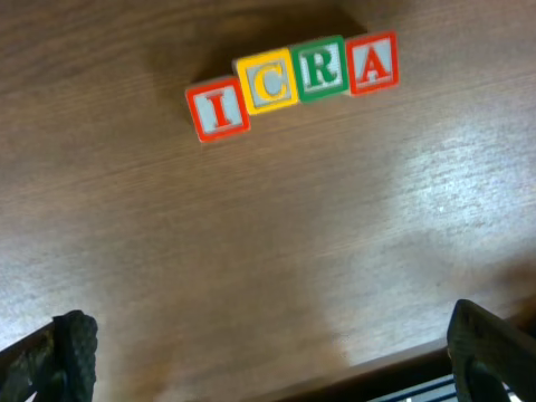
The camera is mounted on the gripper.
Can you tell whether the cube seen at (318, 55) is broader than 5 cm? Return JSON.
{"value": false}

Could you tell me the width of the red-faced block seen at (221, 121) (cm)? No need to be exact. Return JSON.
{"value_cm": 3}

